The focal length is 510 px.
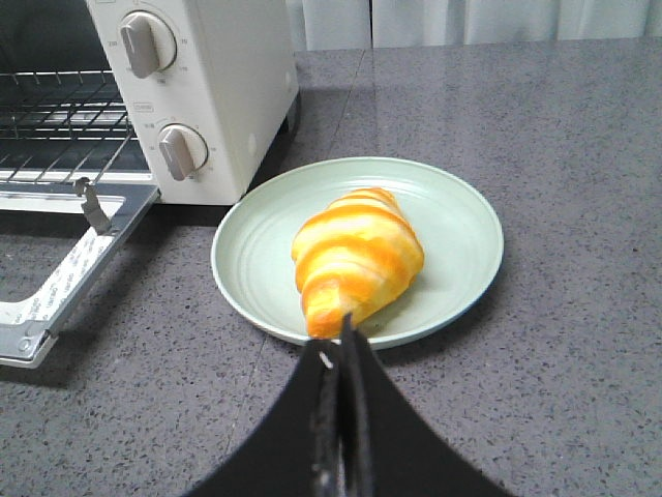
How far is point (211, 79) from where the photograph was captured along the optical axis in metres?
0.33

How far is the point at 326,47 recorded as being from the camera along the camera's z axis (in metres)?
0.71

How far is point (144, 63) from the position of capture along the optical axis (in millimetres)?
308

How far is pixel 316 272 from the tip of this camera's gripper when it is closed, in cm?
17.0

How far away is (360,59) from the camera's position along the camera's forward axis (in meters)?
0.67

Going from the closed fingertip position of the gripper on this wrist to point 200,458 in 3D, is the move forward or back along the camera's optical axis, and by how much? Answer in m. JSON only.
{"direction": "forward", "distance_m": 0.146}

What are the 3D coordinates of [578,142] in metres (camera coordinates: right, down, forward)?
(0.224, -0.084, 0.459)

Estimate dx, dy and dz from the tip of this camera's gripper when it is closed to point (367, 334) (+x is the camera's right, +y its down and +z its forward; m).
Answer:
(0.021, 0.027, 0.189)

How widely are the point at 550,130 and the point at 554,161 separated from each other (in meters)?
0.05

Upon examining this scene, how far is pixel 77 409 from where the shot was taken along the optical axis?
0.29 metres

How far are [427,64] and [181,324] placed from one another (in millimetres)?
461

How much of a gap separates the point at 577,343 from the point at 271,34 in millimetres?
336

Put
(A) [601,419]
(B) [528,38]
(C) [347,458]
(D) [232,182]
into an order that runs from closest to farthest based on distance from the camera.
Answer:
(C) [347,458]
(A) [601,419]
(D) [232,182]
(B) [528,38]

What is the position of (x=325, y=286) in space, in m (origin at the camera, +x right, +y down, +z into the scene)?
(-0.001, 0.027, 0.279)

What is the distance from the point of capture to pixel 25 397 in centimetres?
30.3

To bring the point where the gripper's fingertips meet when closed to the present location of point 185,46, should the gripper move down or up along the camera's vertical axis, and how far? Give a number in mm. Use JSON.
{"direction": "up", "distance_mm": 148}

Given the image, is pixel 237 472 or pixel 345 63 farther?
pixel 345 63

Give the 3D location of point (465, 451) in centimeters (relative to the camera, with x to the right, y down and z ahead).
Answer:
(6.7, 10.5, 25.1)

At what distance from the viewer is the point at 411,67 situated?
63.5 cm

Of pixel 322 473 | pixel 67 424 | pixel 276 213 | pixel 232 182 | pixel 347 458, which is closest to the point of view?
pixel 322 473

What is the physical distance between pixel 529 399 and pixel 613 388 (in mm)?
45

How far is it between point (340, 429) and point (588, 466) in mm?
197

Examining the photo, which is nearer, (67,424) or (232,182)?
(67,424)

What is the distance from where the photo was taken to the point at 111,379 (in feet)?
1.01

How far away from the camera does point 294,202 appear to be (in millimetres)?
410

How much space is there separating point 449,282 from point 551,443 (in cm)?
11.2

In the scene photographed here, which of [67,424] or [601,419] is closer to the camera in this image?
[601,419]
